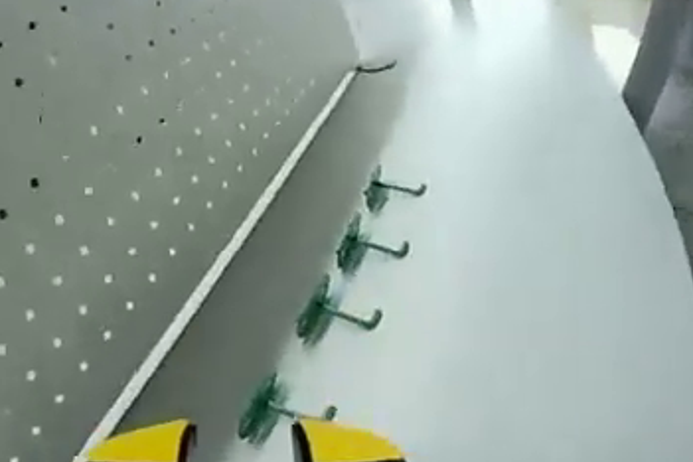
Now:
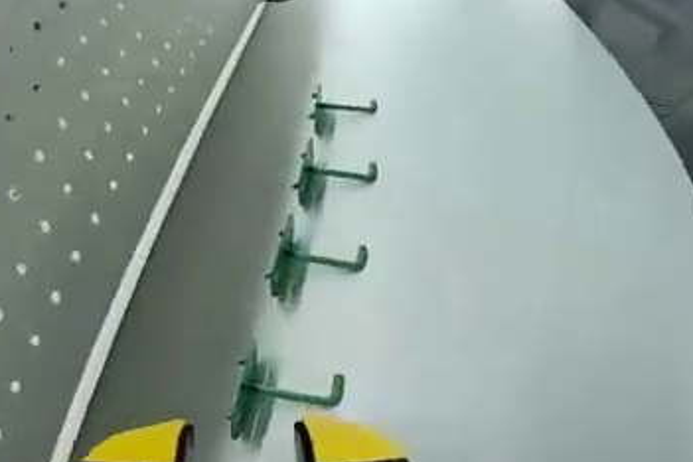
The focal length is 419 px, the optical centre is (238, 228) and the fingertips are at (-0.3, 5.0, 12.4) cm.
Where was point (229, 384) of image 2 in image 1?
[243, 399]
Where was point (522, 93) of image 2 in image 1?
[559, 191]
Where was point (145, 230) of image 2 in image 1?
[194, 291]
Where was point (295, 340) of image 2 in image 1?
[311, 376]
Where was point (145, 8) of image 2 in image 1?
[227, 53]
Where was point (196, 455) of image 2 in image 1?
[200, 456]
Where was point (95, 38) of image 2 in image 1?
[178, 74]
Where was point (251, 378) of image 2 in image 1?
[265, 395]
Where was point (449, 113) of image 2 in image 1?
[488, 202]
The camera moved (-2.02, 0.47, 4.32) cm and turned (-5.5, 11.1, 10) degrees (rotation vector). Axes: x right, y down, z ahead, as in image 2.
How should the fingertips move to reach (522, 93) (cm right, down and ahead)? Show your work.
Same point in image 1: (559, 191)
Lens distortion: too large to triangulate
Depth: about 22.6 cm
Right of the camera: about 19.4 cm
Down from the camera: about -9.2 cm
From the fingertips = (right, down, depth) - fingertips = (19.4, -9.2, 22.6) - (-0.3, 5.0, 12.4) = (19.7, -14.2, 10.2) cm
Would closing now pinch that exact spot? no
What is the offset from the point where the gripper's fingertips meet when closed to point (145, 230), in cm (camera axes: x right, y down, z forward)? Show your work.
Same point in image 1: (194, 291)
Lens distortion: too large to triangulate
Depth: about 26.9 cm
Right of the camera = (x - centre x) * depth / focal length = (145 - 238) * 26.9 / 419 = -6.0 cm
Down from the camera = (y - centre y) * depth / focal length = (230 - 228) * 26.9 / 419 = 0.1 cm
From the fingertips = (right, down, depth) - fingertips = (-6.0, 0.1, 26.9) - (-0.3, 5.0, 12.4) = (-5.7, -4.9, 14.5) cm
Would closing now pinch that exact spot? no
